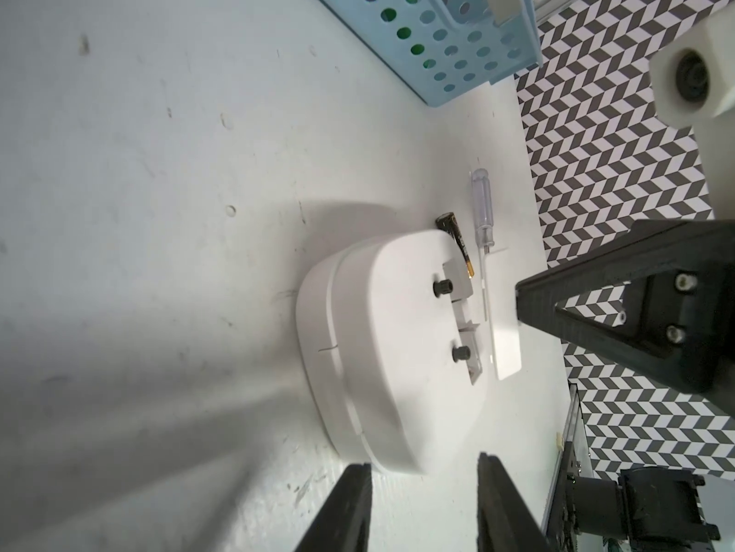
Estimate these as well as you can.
The surface at (x=166, y=40) and the surface at (x=195, y=37) sit about 11 mm from each other.
In the depth comparison of the surface at (x=205, y=510) and the surface at (x=725, y=124), the closer one is the surface at (x=205, y=510).
Of the pair the surface at (x=308, y=342) and the surface at (x=155, y=397), the one farther out is the surface at (x=308, y=342).
From the viewpoint of this photo, the surface at (x=78, y=339) is 74 mm away.
The surface at (x=166, y=40) has a depth from the camera of 102 mm.
